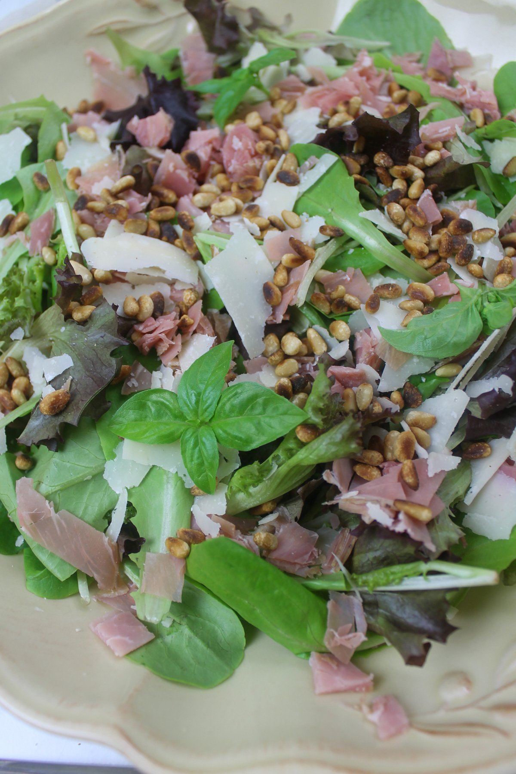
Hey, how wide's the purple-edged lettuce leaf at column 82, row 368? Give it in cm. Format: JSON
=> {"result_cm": 3.4}
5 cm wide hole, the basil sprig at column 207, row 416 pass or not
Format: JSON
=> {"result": false}
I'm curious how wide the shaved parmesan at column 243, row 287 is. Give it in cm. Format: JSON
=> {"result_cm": 2.1}
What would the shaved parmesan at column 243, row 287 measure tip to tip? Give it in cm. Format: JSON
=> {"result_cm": 4.8}
